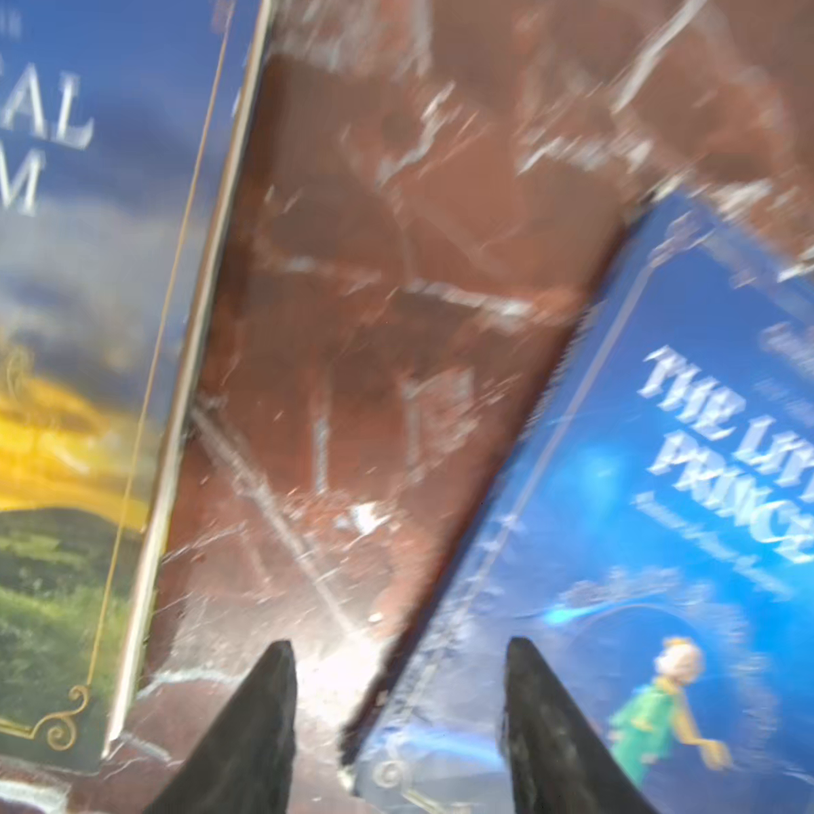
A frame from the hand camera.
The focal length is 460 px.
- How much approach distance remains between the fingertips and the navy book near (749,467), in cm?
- approximately 6.7 cm
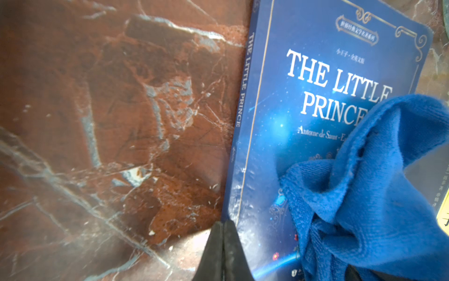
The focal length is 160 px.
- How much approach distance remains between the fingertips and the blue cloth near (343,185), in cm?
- approximately 1.3 cm
